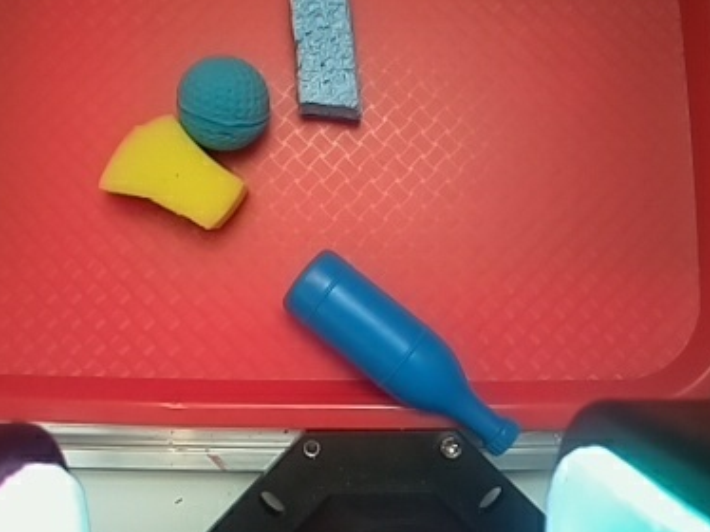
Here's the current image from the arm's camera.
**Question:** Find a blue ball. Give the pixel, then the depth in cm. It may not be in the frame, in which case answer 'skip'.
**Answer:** [224, 103], 26.4 cm

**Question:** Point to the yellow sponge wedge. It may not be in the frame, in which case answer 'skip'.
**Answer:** [169, 173]

